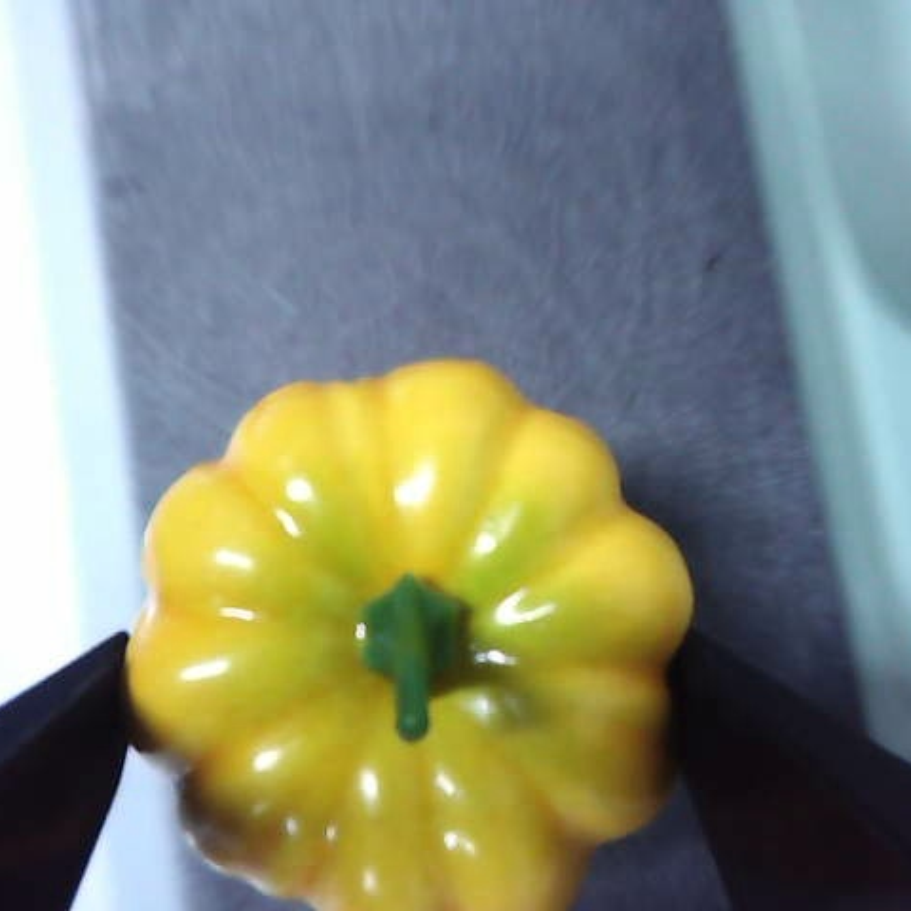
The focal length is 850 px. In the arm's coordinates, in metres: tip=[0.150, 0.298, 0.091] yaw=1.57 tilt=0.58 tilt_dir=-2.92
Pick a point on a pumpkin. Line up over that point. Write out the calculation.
Pumpkin: at (412, 551)
Spot straight below the gripper: (405, 658)
Gap right in the image ≈ 0.003 m
Gap up in the image ≈ 0.014 m
Image right, in the arm's axes = (cos(yaw), sin(yaw)) = (cos(1.57), sin(1.57)) = (0.001, 1.000)
Image up, in the arm's axes = (-sin(yaw), cos(yaw)) = (-1.000, 0.001)
Move = gap right × image right + gap up × image up = 0.003 × (0.001, 1.000) + 0.014 × (-1.000, 0.001) = (-0.014, 0.003) m
Goal = tip + move = (0.150, 0.298) + (-0.014, 0.003) = (0.136, 0.301) m
Distance to move = √((-0.014)² + 0.003²) = 0.014 m
Already lined up (within 0.02 m)? 0.014 < 0.02, so yes
